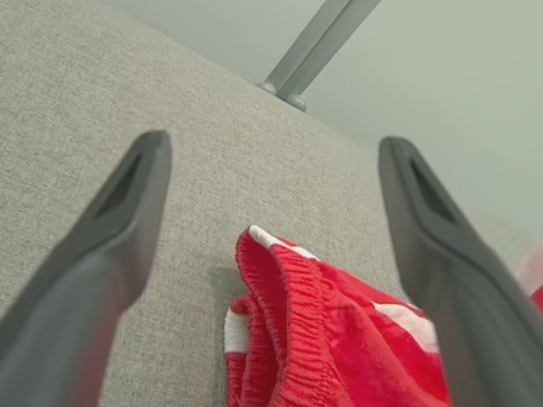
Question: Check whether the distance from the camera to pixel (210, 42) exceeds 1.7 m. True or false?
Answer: False.

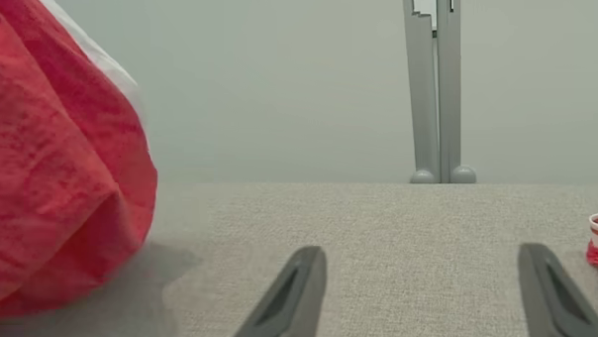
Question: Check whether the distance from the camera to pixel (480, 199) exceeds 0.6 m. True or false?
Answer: False.

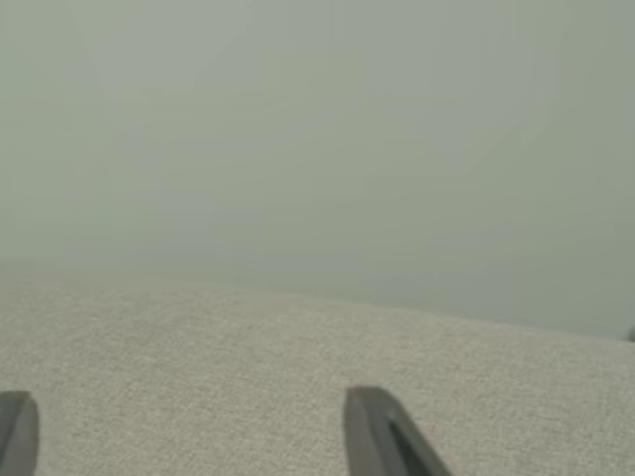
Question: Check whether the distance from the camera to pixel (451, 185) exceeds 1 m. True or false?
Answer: False.

